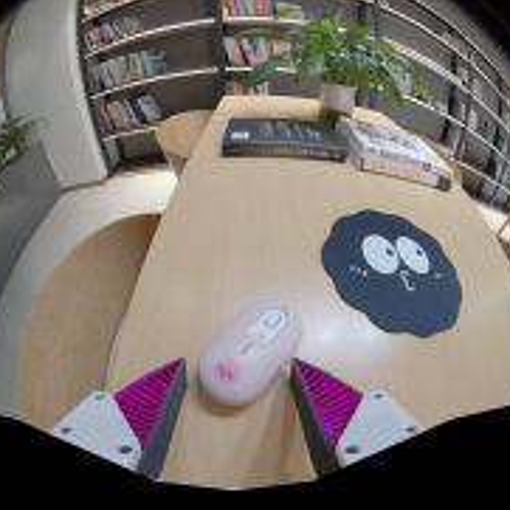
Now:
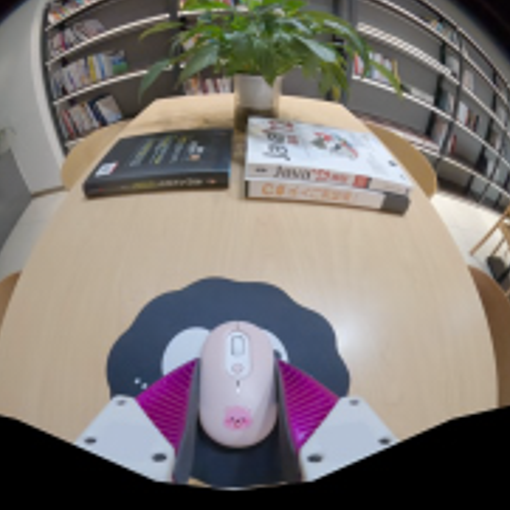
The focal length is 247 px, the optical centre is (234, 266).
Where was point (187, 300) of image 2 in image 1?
[360, 220]
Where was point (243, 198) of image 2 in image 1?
[359, 169]
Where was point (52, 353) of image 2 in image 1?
[253, 261]
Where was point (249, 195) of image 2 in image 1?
[363, 168]
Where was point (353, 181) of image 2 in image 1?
[421, 165]
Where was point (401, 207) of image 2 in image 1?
[446, 186]
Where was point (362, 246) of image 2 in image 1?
[433, 205]
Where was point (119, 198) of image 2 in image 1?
[261, 159]
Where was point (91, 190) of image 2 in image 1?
[230, 149]
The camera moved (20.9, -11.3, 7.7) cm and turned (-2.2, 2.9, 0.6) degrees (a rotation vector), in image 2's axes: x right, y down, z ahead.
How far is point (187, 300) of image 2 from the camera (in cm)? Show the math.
In image 1: (360, 220)
Lens distortion: too large to triangulate
Depth ≈ 24.2 cm
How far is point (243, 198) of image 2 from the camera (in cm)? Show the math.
In image 1: (359, 169)
Lens distortion: too large to triangulate
Depth ≈ 34.1 cm
